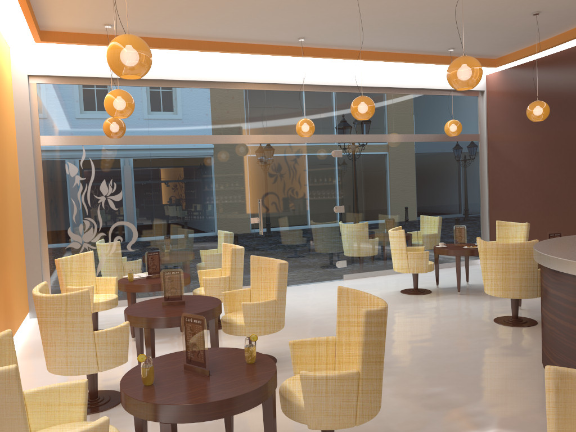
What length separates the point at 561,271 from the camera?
3.74 m

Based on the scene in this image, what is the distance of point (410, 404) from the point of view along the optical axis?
3844 mm

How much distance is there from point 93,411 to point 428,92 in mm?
8098

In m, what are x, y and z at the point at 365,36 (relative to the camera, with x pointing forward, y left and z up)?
(7.72, -1.20, 2.77)

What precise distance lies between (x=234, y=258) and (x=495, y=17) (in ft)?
16.4

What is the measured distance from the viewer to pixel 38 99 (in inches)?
285

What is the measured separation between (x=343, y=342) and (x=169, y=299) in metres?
1.92

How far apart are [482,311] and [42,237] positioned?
246 inches

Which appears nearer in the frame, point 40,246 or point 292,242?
point 40,246

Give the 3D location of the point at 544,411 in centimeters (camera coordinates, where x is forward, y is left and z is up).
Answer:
(362, -186, -142)

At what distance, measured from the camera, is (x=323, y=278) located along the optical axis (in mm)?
8962

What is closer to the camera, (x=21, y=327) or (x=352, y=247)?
(x=21, y=327)

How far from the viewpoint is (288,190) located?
8.67m

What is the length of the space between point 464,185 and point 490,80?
2131 mm

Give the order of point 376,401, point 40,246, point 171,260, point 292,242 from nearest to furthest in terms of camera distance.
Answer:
point 376,401 < point 40,246 < point 171,260 < point 292,242

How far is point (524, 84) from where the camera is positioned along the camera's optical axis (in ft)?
29.9

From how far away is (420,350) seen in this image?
508 centimetres

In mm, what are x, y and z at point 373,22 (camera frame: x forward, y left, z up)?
(7048, -1204, 2738)

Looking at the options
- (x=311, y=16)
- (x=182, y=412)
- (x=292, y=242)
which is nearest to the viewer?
(x=182, y=412)

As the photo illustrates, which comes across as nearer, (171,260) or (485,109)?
(171,260)

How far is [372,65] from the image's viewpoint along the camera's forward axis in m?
9.07

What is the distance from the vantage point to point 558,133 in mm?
8477

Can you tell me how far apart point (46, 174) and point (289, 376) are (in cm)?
496
